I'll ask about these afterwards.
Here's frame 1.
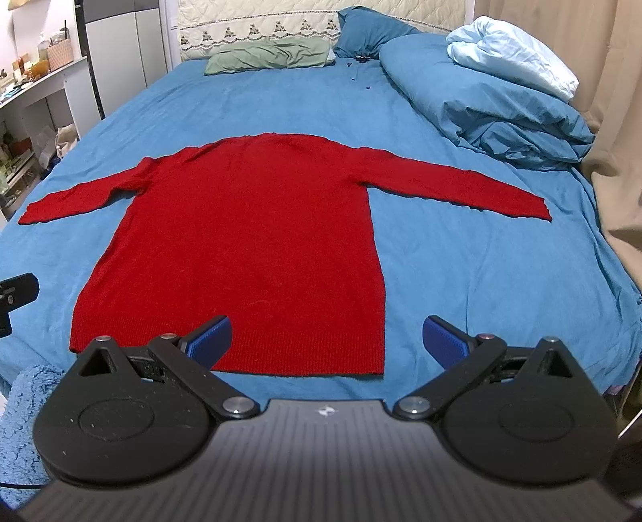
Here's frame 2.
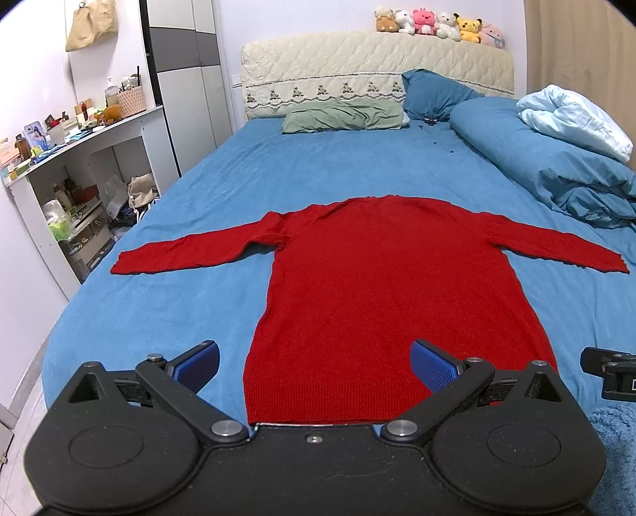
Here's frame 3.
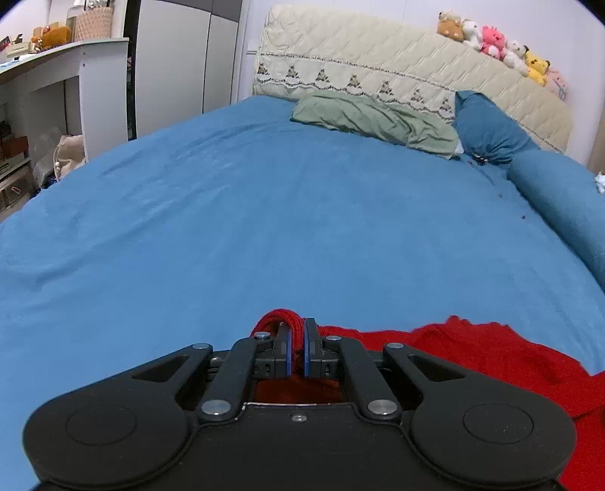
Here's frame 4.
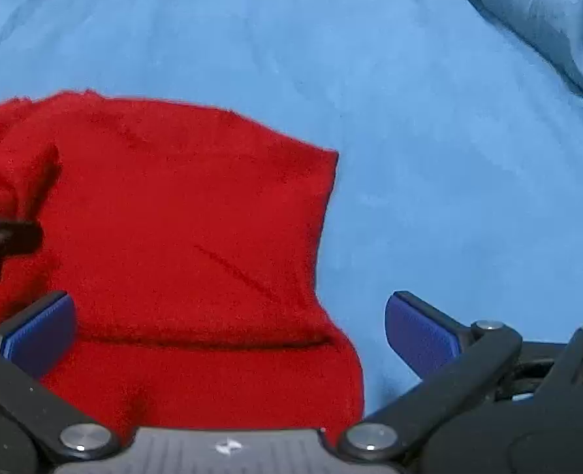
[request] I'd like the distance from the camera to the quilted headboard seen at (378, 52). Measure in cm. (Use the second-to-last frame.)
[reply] 101.7 centimetres
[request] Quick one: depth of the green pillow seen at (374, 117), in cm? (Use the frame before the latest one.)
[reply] 88.4 centimetres
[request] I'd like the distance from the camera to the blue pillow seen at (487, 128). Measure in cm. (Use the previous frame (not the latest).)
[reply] 92.6 centimetres
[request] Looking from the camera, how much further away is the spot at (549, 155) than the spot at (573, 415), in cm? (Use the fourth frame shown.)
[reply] 24.6 centimetres
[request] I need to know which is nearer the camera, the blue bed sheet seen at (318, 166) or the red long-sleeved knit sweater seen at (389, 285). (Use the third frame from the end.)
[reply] the red long-sleeved knit sweater
